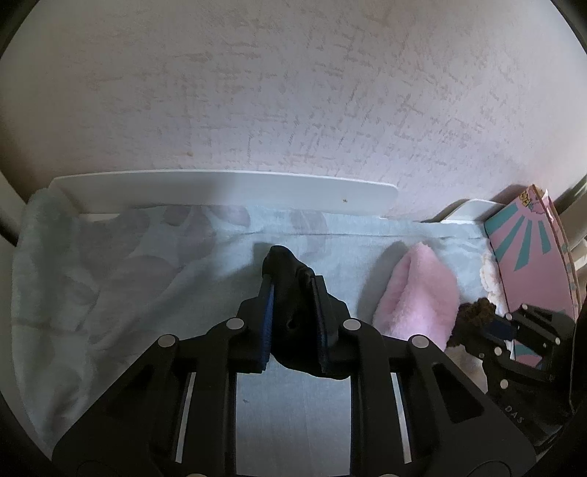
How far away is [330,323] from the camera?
0.261 feet

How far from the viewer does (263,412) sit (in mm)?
97

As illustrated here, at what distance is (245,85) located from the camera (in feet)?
0.282

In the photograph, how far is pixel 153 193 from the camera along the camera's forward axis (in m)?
0.137

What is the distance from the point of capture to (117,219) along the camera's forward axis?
13.1 centimetres

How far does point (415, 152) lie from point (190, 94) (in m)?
0.141

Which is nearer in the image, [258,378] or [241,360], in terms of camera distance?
[241,360]

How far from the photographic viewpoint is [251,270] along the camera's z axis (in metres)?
0.144

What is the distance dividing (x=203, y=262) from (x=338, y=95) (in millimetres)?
125

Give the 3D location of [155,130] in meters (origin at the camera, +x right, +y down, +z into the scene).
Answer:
(-0.074, -0.055, 0.098)

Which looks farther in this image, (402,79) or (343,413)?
(343,413)

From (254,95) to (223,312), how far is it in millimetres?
120

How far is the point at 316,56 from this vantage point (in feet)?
0.249

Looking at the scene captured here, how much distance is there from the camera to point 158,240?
0.134 m

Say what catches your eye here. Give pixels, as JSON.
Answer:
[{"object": "low white rail", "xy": [228, 191]}]

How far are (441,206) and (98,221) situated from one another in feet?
1.006

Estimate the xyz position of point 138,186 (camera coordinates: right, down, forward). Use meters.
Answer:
(-0.106, -0.031, 0.129)

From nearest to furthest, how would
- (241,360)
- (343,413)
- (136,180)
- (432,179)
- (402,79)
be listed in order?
(241,360), (402,79), (343,413), (136,180), (432,179)
